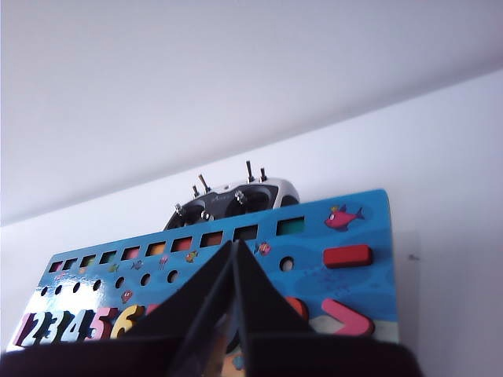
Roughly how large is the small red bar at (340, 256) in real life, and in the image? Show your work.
True size ≈ 3.4 cm
Edges: (323, 258), (371, 254)
Apparent size = √((371 - 323)² + (258 - 254)²) = 48 px
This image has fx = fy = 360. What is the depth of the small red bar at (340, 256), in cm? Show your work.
Distance from the camera = focal length · true size / apparent size = 360 · 3.4 / 48 = 25.5 cm
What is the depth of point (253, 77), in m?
0.569
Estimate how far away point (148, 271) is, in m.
0.358
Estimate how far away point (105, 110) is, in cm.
67.1
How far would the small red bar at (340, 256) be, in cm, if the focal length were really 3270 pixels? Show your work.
Distance from the camera = focal length · true size / apparent size = 3270 · 3.4 / 48 = 231.6 cm
